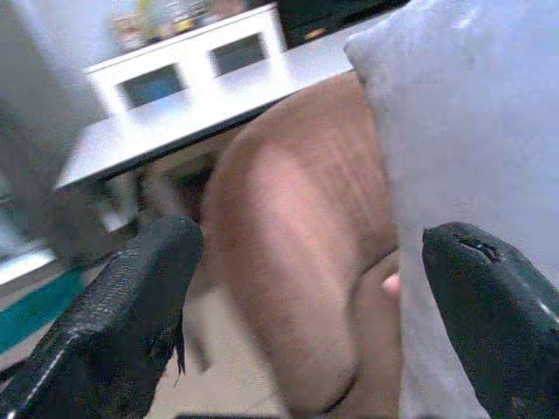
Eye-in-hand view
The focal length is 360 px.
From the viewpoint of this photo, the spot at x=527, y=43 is 19cm away.
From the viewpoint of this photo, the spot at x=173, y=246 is 8cm away.
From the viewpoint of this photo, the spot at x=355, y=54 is 32cm away.
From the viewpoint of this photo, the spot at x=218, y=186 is 59cm away.
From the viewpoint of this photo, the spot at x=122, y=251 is 7cm away.
